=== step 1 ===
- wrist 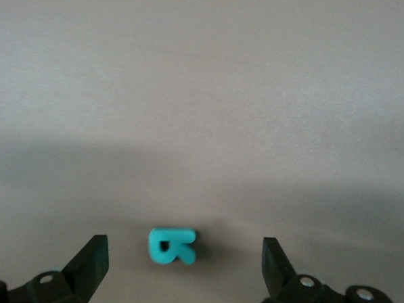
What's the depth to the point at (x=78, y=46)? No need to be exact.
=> Around 8 inches.
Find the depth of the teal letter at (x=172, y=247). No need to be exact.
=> Around 8 inches.
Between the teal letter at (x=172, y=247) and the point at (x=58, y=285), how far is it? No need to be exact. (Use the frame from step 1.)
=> Around 4 inches.
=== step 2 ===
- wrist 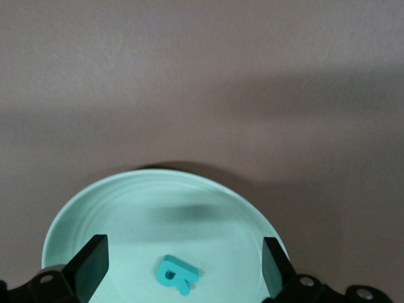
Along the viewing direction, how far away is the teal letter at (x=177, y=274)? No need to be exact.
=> Around 9 inches.
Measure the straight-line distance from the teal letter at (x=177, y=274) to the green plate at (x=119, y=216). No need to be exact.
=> Around 3 inches.
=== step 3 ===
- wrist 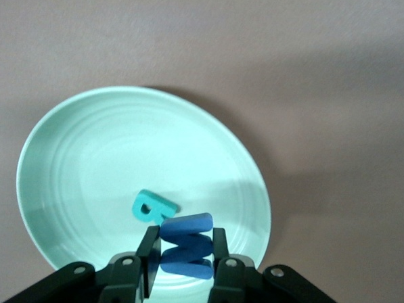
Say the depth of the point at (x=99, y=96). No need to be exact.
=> Around 7 inches.
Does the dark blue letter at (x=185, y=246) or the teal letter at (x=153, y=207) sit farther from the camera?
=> The teal letter.
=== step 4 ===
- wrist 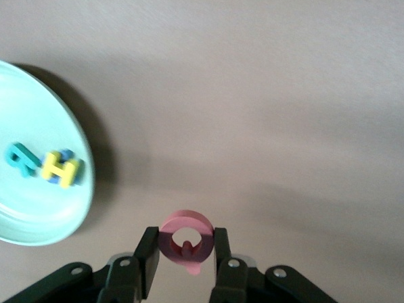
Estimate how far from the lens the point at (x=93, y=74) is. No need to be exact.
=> Around 10 inches.
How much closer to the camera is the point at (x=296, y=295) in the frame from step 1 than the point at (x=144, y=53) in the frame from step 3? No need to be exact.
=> 4 inches.
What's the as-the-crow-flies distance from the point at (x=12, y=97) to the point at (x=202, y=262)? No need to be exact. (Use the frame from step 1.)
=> Around 8 inches.
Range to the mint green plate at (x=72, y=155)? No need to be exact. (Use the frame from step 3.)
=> Around 8 inches.
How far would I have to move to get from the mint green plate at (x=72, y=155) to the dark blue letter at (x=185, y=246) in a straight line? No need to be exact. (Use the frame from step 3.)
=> Around 5 inches.
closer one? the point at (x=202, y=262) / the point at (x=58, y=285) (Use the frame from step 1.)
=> The point at (x=58, y=285).
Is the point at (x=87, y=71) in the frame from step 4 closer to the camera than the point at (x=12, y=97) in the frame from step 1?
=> No.
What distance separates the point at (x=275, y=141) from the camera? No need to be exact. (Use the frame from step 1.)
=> Around 8 inches.
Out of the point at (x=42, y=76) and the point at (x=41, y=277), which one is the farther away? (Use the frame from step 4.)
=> The point at (x=41, y=277).
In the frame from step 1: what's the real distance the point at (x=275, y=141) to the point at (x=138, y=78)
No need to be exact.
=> Around 4 inches.
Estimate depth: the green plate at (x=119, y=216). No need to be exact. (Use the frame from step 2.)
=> Around 9 inches.
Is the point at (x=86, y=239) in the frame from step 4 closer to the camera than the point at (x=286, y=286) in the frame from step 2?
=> No.
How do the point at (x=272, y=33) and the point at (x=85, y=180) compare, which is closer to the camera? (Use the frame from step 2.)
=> The point at (x=272, y=33).
